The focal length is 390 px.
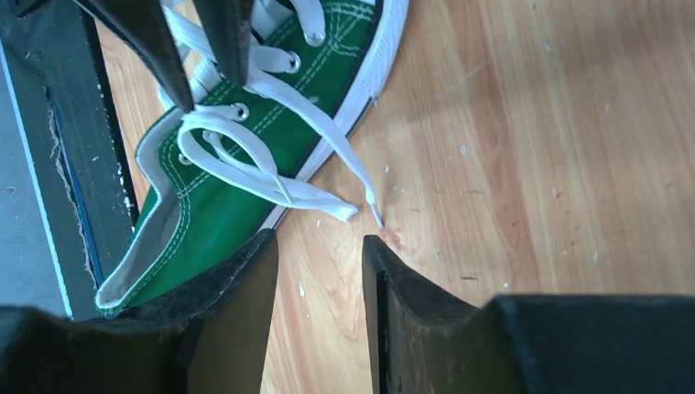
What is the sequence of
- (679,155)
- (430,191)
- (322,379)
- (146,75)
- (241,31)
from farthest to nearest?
(146,75), (322,379), (430,191), (679,155), (241,31)

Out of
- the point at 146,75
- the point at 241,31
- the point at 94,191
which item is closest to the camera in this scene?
the point at 241,31

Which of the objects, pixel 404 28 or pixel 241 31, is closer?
pixel 241 31

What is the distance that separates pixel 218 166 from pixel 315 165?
0.167 ft

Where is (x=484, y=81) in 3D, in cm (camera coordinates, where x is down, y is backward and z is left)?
(-5.4, -18.5, -6.4)

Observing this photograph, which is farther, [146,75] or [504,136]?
[146,75]

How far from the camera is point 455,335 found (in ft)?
0.14

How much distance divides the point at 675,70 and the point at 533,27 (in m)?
0.06

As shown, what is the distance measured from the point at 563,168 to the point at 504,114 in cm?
3.5

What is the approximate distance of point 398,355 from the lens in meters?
0.06

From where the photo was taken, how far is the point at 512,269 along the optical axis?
19.2 cm

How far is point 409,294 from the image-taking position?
0.284 feet

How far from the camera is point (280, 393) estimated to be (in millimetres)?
267

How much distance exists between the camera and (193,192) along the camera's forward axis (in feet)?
0.68

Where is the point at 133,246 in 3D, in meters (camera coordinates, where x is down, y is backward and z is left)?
(0.028, -0.216, 0.121)

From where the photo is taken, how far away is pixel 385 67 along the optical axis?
0.624ft

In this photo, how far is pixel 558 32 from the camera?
170 millimetres

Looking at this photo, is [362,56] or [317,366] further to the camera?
[317,366]

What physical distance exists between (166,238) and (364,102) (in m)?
0.13

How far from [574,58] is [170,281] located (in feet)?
0.76

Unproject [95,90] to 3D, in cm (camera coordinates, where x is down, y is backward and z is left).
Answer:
(-8.7, -30.9, 20.5)

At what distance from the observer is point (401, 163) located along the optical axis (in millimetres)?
209

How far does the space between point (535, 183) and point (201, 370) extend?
0.541 feet
